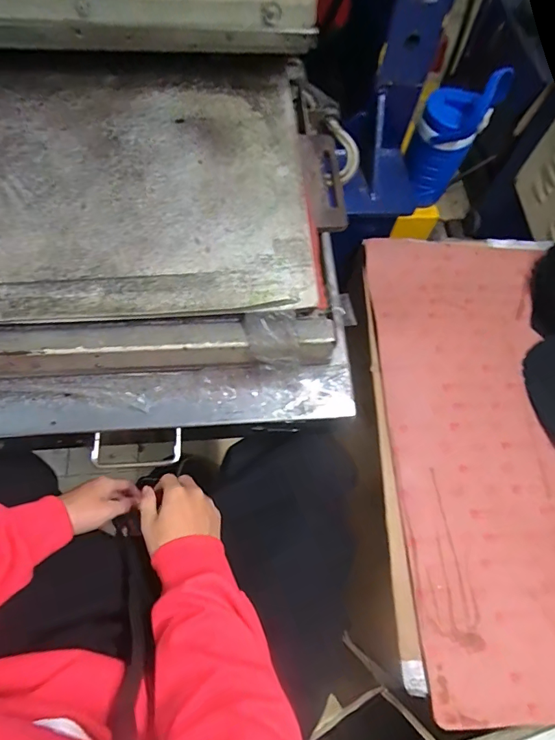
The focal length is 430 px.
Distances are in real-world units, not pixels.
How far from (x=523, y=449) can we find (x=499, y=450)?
0.04 meters

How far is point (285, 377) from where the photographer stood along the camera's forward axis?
20.54 inches

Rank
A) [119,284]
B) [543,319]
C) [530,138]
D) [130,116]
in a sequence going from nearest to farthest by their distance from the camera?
1. [119,284]
2. [130,116]
3. [543,319]
4. [530,138]

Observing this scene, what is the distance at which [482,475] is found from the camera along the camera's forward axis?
676mm

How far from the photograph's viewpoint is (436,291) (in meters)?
0.81

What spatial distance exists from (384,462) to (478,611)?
233mm

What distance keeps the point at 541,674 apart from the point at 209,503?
507 mm

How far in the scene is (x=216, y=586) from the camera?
1.232ft

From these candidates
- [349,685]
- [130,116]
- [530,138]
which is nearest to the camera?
[130,116]

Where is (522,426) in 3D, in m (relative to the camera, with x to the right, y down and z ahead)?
(0.409, 0.094, 0.712)

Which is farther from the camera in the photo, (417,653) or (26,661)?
(417,653)

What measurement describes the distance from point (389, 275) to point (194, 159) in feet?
1.39

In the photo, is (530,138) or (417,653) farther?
(530,138)

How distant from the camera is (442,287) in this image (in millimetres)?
812

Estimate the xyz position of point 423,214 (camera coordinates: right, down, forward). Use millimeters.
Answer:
(295, -314, 859)

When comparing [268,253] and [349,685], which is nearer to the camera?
[268,253]

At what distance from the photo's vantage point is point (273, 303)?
1.554 ft

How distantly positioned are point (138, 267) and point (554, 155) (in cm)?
125.5

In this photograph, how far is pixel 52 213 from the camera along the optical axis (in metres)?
0.49

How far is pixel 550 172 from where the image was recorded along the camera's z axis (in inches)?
46.45

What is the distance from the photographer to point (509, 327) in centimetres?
78.8

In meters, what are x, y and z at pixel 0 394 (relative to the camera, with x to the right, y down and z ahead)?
(-0.319, 0.029, 0.491)

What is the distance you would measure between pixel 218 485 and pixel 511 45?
76.54 inches
